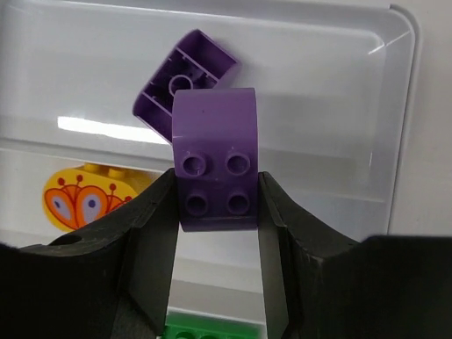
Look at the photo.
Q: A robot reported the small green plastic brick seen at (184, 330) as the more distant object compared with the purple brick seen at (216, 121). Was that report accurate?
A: yes
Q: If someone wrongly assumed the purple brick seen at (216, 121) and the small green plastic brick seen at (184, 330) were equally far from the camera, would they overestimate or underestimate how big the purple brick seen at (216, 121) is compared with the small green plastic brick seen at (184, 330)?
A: overestimate
